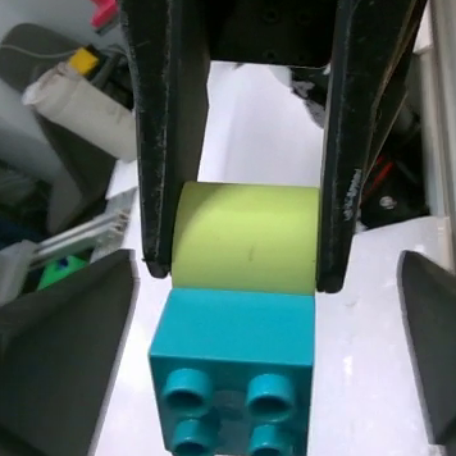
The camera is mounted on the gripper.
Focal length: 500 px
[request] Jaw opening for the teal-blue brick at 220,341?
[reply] Around 2.9 cm
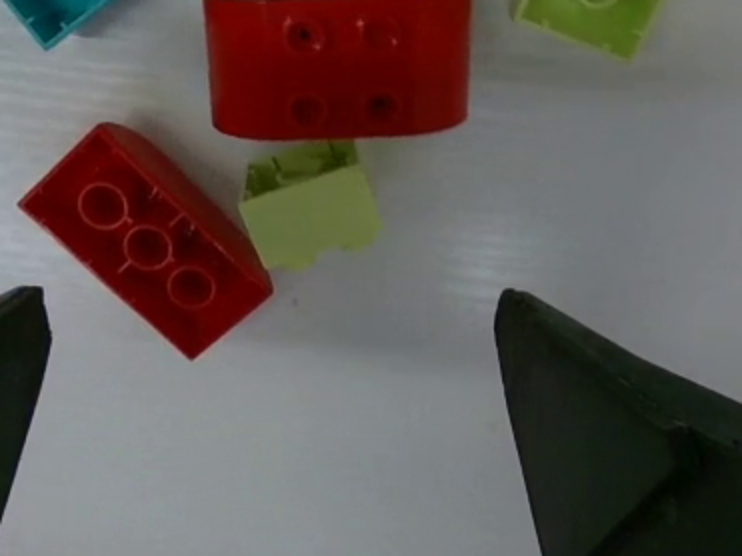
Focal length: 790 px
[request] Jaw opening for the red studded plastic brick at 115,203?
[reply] Around 3.5 cm
